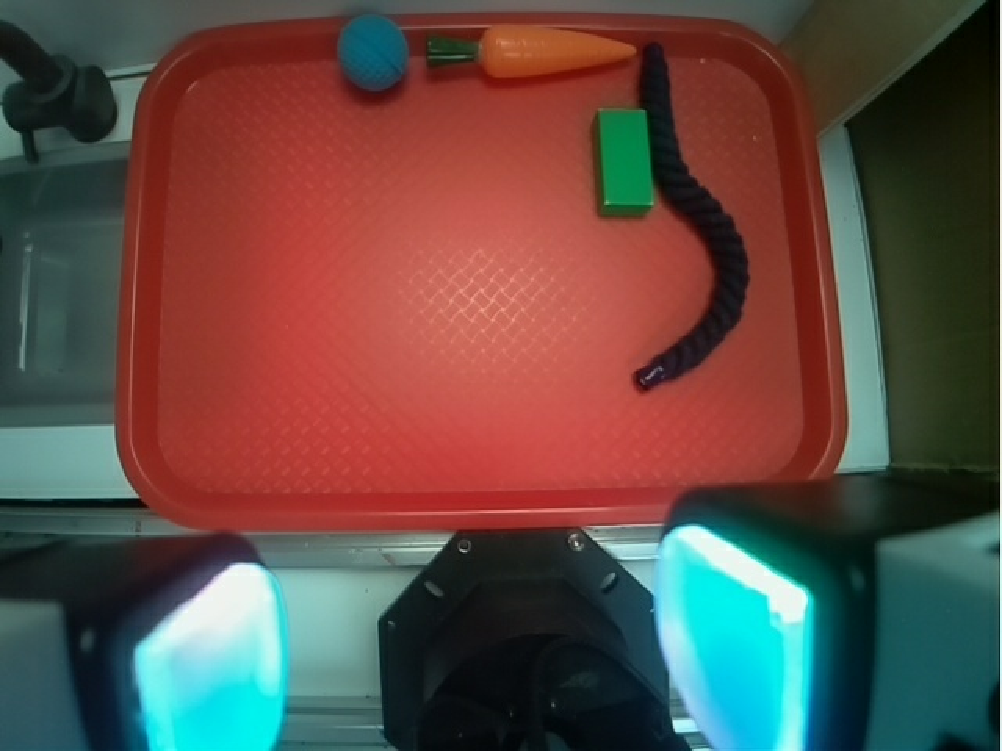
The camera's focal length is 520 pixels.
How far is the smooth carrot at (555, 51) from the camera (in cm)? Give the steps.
True size ≈ 12.3 cm
Edges: (428, 51), (634, 51)
Size in the image = 634 - 428 = 206 px
Distance = focal length · true size / size in the image = 520 · 12.3 / 206 = 31.0 cm
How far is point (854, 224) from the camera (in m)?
0.305
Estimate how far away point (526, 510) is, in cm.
27.5
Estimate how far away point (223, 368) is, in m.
0.293
